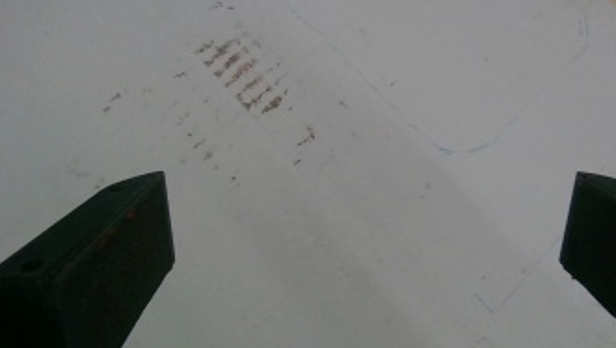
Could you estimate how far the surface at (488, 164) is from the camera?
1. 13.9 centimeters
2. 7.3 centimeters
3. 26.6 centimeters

3

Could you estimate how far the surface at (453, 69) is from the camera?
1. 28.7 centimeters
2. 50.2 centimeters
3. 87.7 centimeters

1

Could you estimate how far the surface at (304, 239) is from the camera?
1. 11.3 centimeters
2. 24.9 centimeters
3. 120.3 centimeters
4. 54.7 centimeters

2

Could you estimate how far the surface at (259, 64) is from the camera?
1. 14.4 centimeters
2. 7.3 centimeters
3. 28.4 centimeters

3

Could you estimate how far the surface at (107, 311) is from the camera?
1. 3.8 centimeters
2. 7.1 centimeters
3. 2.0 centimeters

2

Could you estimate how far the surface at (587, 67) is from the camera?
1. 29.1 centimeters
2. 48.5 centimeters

1

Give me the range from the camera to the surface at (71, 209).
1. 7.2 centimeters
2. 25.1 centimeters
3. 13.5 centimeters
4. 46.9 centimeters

2

